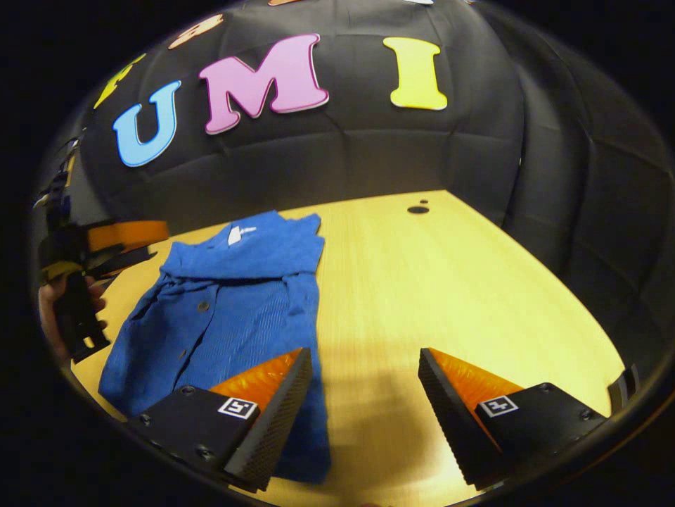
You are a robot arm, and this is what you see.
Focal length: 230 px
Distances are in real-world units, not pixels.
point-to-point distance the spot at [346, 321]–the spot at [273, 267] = 16.9 centimeters
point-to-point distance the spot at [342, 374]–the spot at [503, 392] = 15.5 centimeters
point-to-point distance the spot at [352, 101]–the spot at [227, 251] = 49.5 centimeters
